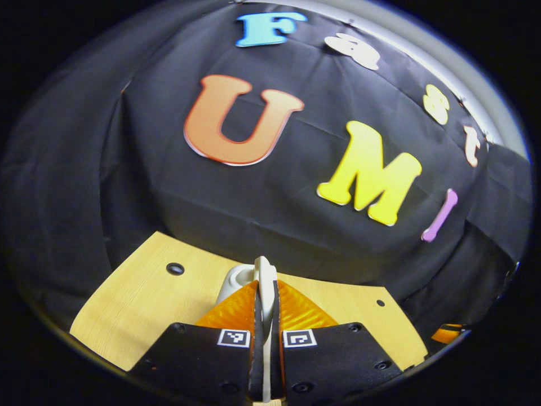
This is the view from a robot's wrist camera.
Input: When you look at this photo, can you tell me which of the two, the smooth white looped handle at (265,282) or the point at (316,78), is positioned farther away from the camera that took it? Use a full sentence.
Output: From the camera's viewpoint, the farther of the smooth white looped handle at (265,282) and the point at (316,78) is the point at (316,78).
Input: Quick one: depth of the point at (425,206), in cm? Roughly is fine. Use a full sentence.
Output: The camera is separated from the point at (425,206) by 55 centimetres.
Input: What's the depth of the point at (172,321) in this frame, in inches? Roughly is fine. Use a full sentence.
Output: The point at (172,321) sits 10 inches from the camera.
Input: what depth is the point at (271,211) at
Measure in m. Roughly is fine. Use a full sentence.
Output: From the viewpoint of this photo, the point at (271,211) is 0.53 metres away.
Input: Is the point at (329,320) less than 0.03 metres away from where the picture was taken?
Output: No
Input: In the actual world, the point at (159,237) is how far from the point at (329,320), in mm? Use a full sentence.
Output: A string stretched from the point at (159,237) to the point at (329,320) would measure 588 millimetres.
